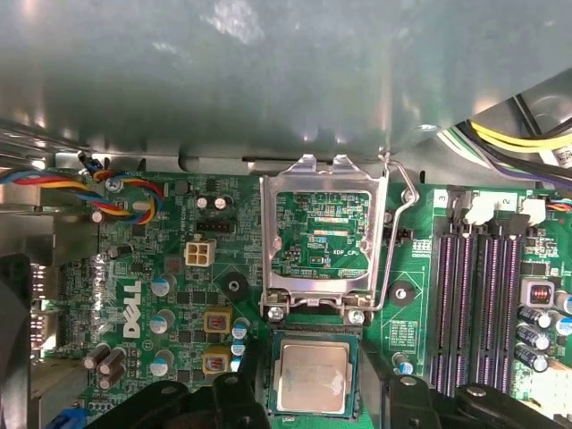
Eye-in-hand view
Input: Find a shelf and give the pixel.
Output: I can't see the shelf here.
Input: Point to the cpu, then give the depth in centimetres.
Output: (312, 378), 15.4 cm
